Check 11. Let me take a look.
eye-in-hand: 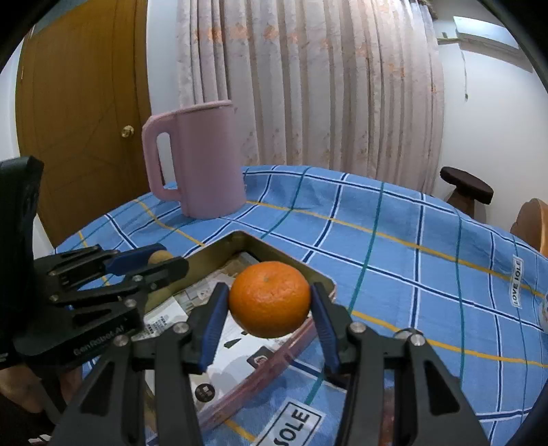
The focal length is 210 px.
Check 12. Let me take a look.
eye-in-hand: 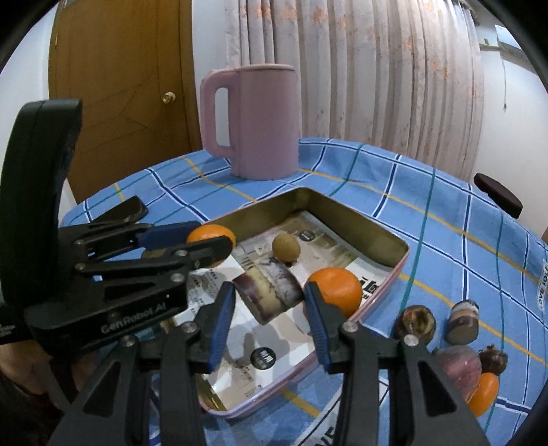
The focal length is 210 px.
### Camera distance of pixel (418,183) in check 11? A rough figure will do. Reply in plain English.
The camera is separated from pixel (418,183) in check 11 by 1.73 metres.

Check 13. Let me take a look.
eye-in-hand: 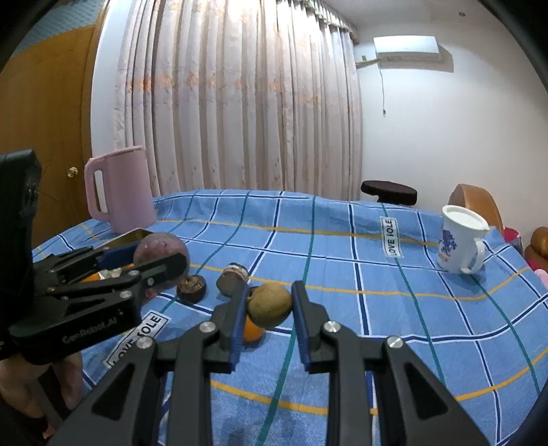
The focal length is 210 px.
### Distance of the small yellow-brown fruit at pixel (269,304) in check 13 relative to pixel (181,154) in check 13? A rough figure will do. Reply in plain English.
The real-world distance between pixel (181,154) in check 13 and the small yellow-brown fruit at pixel (269,304) in check 13 is approximately 1.21 metres.

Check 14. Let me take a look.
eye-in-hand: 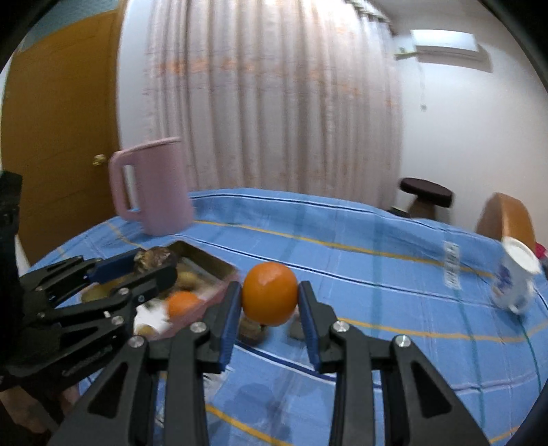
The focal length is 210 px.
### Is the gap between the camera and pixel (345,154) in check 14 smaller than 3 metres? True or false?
true

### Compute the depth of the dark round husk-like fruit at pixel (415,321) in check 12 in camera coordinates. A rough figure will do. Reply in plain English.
The camera is separated from the dark round husk-like fruit at pixel (415,321) in check 12 by 0.13 metres.

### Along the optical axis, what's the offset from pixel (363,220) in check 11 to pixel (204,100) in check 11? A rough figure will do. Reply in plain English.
The offset in depth of pixel (204,100) in check 11 relative to pixel (363,220) in check 11 is 0.44 metres.

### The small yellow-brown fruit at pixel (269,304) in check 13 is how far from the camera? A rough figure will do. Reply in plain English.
Along the camera's viewing axis, the small yellow-brown fruit at pixel (269,304) in check 13 is 0.10 metres out.

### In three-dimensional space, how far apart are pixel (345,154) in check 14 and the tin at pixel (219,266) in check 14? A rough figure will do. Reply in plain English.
A straight line from pixel (345,154) in check 14 to the tin at pixel (219,266) in check 14 would be 1.64 metres long.

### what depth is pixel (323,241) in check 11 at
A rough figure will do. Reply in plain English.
Looking through the camera, pixel (323,241) in check 11 is about 0.31 metres away.

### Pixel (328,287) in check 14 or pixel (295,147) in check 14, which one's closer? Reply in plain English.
Between pixel (295,147) in check 14 and pixel (328,287) in check 14, the lens is nearest to pixel (328,287) in check 14.

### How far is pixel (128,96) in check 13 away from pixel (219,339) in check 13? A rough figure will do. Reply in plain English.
Pixel (128,96) in check 13 and pixel (219,339) in check 13 sit about 1.21 metres from each other.

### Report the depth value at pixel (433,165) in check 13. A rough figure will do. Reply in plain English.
Relative to the camera, pixel (433,165) in check 13 sits at a depth of 1.73 metres.

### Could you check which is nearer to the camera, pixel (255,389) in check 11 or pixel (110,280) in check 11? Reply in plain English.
Weighing pixel (255,389) in check 11 against pixel (110,280) in check 11 for camera distance, the nearer is pixel (255,389) in check 11.

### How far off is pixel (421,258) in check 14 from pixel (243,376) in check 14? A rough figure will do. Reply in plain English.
The 3D distance between pixel (243,376) in check 14 and pixel (421,258) in check 14 comes to 0.34 metres.

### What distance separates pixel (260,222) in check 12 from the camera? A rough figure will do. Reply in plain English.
As far as I can tell, pixel (260,222) in check 12 is 0.24 metres from the camera.

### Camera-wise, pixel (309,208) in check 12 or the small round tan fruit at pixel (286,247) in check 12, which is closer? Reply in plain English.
Depth-wise, of pixel (309,208) in check 12 and the small round tan fruit at pixel (286,247) in check 12, the nearer is the small round tan fruit at pixel (286,247) in check 12.

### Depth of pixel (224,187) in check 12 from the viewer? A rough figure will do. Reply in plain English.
The image puts pixel (224,187) in check 12 at a depth of 0.35 metres.

